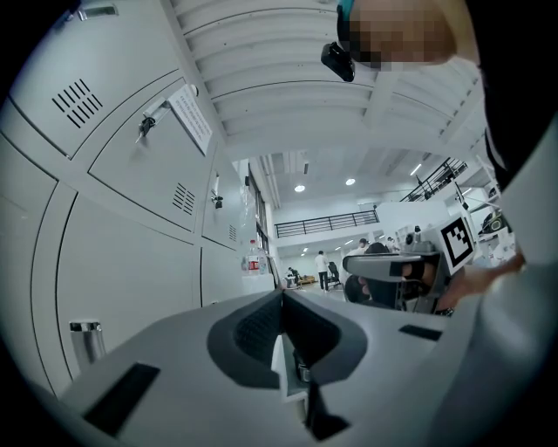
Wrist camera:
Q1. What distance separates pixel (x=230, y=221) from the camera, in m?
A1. 0.55 meters

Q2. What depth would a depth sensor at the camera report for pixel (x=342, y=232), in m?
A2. 5.54 meters

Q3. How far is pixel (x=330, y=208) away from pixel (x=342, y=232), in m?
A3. 1.25 meters

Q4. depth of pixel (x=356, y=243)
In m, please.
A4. 5.67 meters

